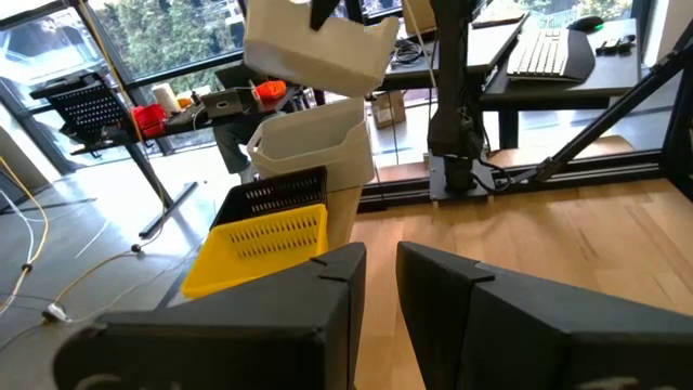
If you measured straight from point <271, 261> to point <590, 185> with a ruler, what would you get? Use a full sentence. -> The Euclidean distance from point <271, 261> to point <590, 185> measures 61.2 centimeters.
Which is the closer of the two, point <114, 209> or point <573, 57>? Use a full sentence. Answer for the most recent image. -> Comparing point <114, 209> and point <573, 57>, the smaller distance from the camera belongs to point <573, 57>.
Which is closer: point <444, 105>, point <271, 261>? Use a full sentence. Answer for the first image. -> Between point <444, 105> and point <271, 261>, the one that comes first in depth is point <271, 261>.
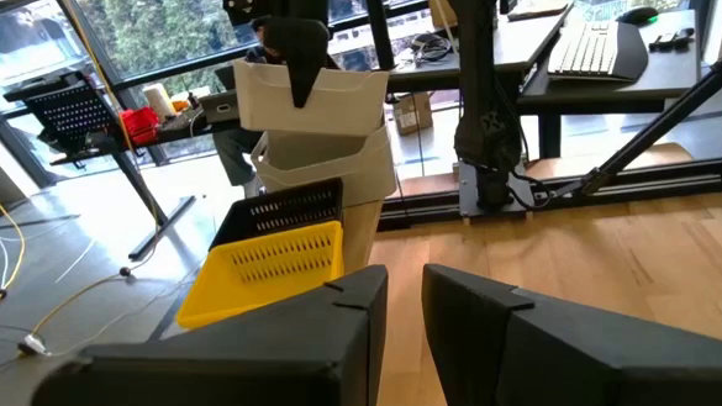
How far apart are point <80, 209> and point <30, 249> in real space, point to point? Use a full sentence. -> Point <30, 249> lies at a distance from point <80, 209> of about 62.9 centimeters.
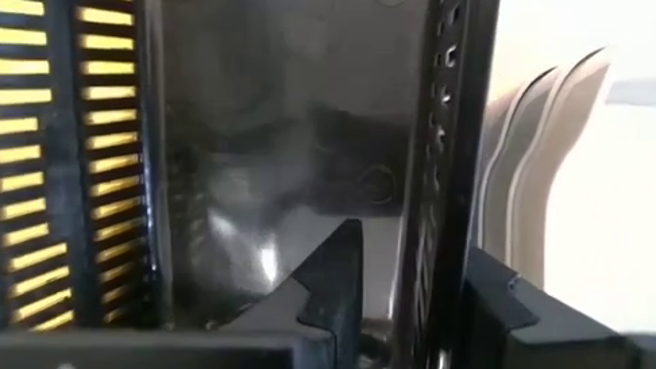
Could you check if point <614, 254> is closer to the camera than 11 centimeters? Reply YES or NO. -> NO.
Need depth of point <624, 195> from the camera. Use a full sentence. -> Point <624, 195> appears at a camera distance of 22.5 centimeters.
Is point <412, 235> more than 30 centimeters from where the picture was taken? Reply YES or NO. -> NO.
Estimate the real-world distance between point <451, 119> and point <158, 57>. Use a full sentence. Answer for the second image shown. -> The distance separating point <451, 119> and point <158, 57> is roughly 248.1 centimeters.
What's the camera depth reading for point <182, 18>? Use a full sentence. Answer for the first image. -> The estimated depth of point <182, 18> from the camera is 315.7 centimeters.
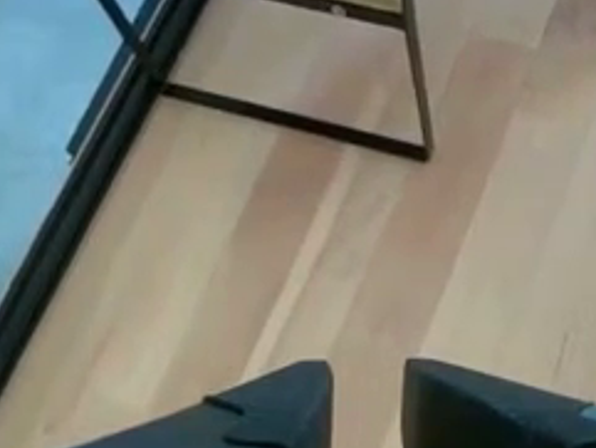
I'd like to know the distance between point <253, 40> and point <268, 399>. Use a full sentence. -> Point <253, 40> and point <268, 399> sit about 52.5 centimeters from each other.
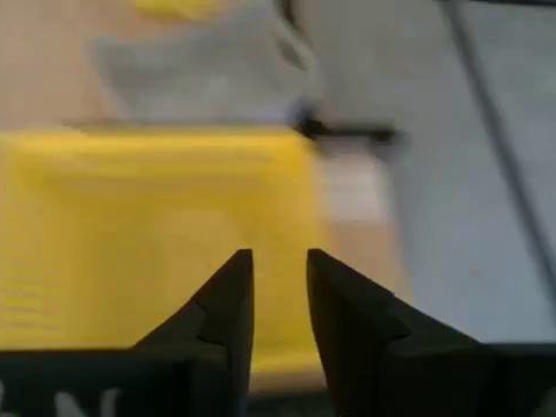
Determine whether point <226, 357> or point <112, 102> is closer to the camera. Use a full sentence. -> Comparing point <226, 357> with point <112, 102>, the nearer to the camera is point <226, 357>.
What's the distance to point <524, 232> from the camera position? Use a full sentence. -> As far as I can tell, point <524, 232> is 146.8 centimeters from the camera.
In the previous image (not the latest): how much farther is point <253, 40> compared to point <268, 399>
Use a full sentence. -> Along the optical axis, point <253, 40> is offset behind point <268, 399> by 50.2 centimeters.
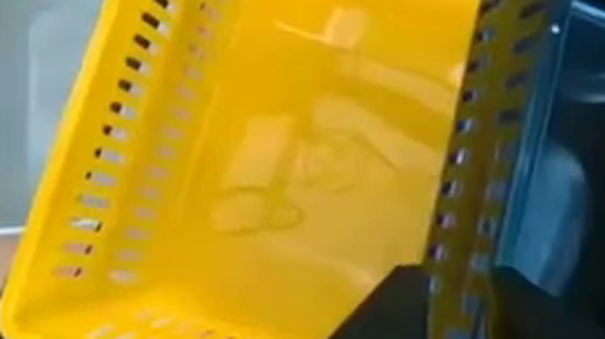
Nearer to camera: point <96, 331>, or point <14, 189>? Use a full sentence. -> In this photo, of point <96, 331> and point <14, 189>, the one closer to the camera is point <96, 331>.
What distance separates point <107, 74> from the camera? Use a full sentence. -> The camera's distance to point <107, 74> comes out to 21.6 centimeters.
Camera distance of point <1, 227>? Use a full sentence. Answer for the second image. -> As far as I can tell, point <1, 227> is 401.9 centimeters from the camera.
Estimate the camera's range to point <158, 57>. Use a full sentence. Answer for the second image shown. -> The depth of point <158, 57> is 339.0 centimeters.
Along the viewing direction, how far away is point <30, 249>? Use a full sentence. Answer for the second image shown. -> Point <30, 249> has a depth from the camera of 340.0 centimeters.
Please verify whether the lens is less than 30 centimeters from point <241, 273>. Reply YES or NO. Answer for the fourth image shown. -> NO.
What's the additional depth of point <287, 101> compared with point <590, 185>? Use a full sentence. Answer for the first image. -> The additional distance from the camera to point <287, 101>, beyond point <590, 185>, is 148.4 centimeters.
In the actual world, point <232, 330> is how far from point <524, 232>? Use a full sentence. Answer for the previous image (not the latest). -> Measured in 3D, the distance from point <232, 330> to point <524, 232> is 167.7 centimeters.
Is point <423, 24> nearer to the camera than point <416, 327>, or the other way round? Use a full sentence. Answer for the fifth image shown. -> Point <416, 327> and point <423, 24> differ in depth, and the closer of them is point <416, 327>.
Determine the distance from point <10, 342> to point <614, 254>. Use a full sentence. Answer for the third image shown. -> Point <10, 342> and point <614, 254> are 26.3 centimeters apart.
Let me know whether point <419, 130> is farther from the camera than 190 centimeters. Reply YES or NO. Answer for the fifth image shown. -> NO.
